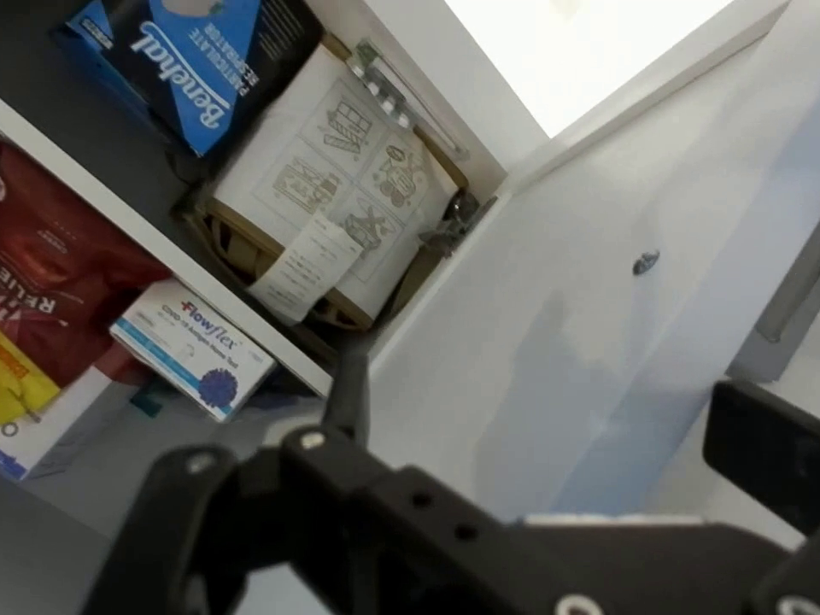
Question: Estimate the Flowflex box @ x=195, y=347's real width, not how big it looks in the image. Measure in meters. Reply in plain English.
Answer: The Flowflex box @ x=195, y=347 is roughly 0.065 meters across.

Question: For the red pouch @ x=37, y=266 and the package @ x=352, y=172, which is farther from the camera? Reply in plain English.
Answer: Between the red pouch @ x=37, y=266 and the package @ x=352, y=172, the object deeper in the scene is the package.

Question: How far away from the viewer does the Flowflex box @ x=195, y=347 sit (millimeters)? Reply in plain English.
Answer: The Flowflex box @ x=195, y=347 appears at a camera distance of 504 millimeters.

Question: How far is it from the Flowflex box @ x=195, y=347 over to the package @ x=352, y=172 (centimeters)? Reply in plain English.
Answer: Measured point to point, the Flowflex box @ x=195, y=347 and the package @ x=352, y=172 are 20.5 centimeters apart.

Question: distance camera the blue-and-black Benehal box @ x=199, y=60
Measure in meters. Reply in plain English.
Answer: The blue-and-black Benehal box @ x=199, y=60 is at a depth of 0.507 meters.

